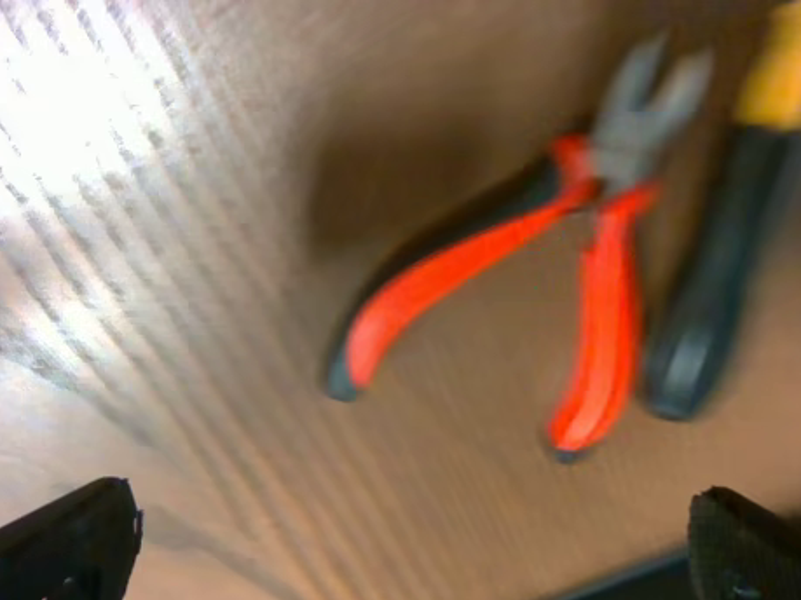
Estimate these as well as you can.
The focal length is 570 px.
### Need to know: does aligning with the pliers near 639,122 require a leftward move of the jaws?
no

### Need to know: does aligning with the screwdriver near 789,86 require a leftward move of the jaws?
no

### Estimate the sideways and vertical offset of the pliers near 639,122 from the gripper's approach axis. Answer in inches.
right: 2.0 in and up: 2.2 in

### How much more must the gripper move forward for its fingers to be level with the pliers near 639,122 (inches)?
around 2.3 in

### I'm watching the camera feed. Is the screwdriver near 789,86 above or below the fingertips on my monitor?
above

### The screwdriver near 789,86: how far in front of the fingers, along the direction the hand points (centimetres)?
around 5.4 cm

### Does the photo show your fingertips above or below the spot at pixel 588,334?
below

